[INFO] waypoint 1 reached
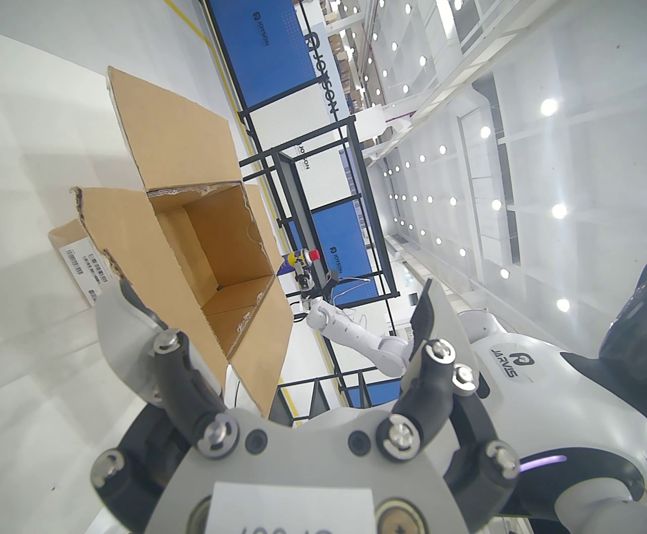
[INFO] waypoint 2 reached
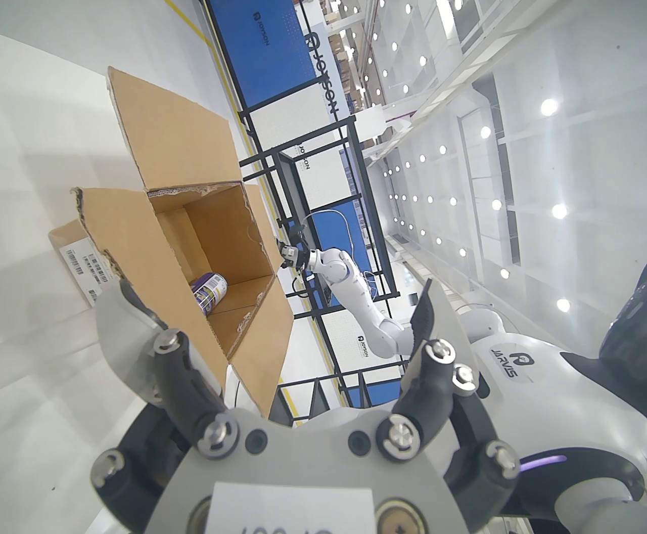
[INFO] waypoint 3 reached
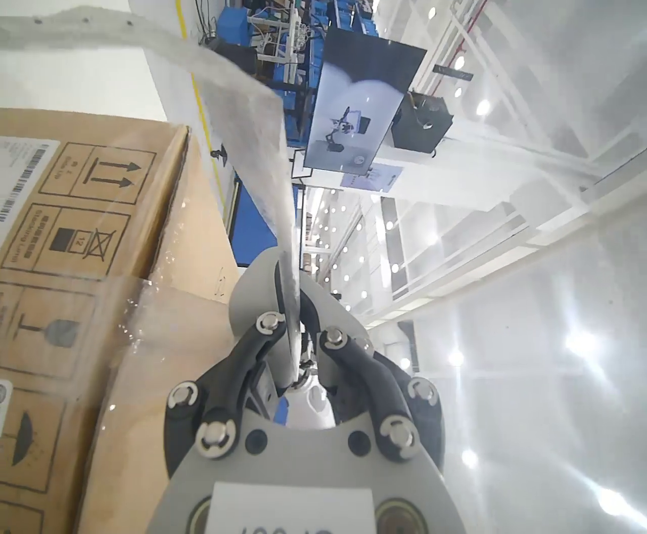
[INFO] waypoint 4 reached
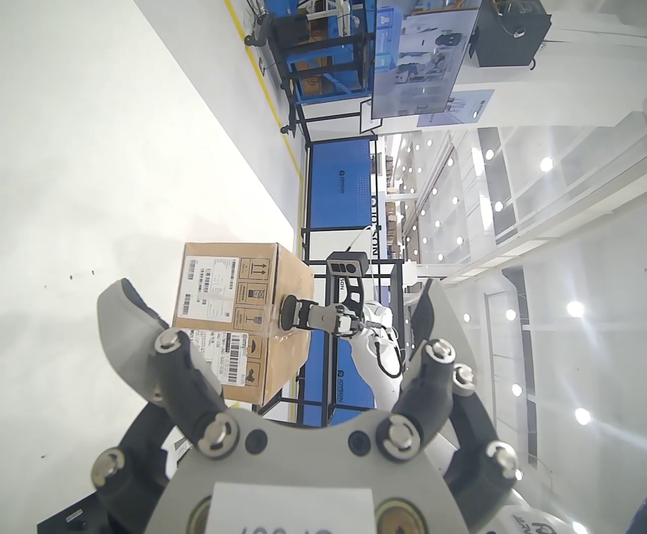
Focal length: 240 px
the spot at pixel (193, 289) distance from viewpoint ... 0.37 m
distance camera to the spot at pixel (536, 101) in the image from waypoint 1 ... 3.27 m
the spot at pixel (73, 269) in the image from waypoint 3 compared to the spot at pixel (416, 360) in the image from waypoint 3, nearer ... The spot at pixel (73, 269) in the image from waypoint 3
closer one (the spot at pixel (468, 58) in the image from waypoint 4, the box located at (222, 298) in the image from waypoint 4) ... The box located at (222, 298) in the image from waypoint 4
